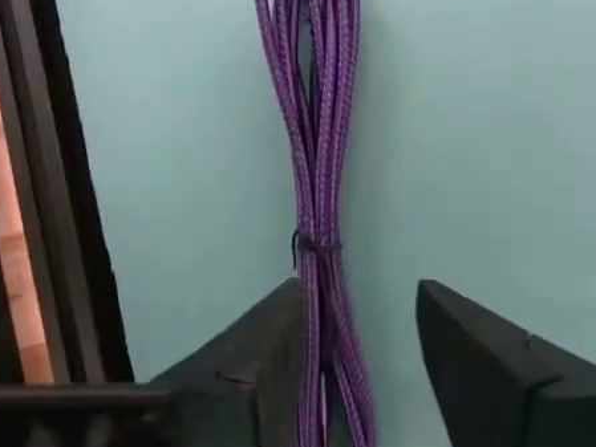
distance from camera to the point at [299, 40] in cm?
11.9

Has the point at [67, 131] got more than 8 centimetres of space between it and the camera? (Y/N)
Y.

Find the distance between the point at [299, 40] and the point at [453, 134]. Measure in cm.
5.2

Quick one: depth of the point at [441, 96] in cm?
12.4

